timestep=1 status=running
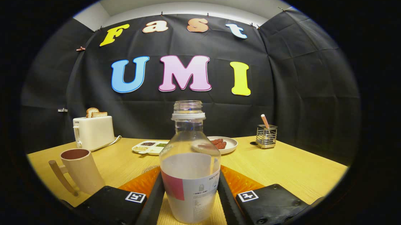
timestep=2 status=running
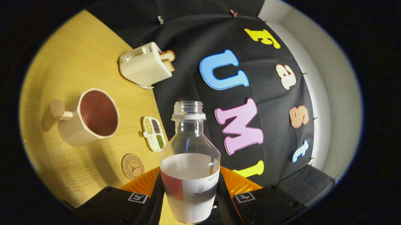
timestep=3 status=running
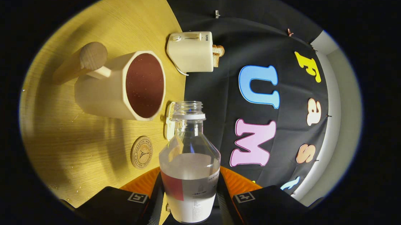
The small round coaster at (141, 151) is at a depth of 21.6 cm.
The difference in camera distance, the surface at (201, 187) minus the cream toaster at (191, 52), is -26.0 cm.
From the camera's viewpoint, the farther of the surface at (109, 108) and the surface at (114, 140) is the surface at (114, 140).
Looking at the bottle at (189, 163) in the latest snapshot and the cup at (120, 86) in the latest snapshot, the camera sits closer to the cup.
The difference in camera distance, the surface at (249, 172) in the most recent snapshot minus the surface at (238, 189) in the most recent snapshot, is 59.6 cm.
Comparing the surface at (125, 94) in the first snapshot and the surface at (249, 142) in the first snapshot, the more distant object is the surface at (125, 94) in the first snapshot.
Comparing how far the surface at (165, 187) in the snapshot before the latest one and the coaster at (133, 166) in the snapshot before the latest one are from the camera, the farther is the coaster at (133, 166) in the snapshot before the latest one.
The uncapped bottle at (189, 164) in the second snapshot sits 8.8 cm from the camera.
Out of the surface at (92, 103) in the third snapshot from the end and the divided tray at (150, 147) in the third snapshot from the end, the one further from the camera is the surface at (92, 103) in the third snapshot from the end.
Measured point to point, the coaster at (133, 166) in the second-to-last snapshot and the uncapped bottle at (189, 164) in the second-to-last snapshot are 24.5 cm apart.
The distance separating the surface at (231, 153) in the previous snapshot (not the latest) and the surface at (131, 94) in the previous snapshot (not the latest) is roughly 71.1 cm.
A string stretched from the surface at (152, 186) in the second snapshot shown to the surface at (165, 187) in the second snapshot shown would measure 1.8 cm.
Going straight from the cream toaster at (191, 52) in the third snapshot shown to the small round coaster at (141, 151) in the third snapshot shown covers 36.4 cm.
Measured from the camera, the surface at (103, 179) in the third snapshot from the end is 16.9 cm away.
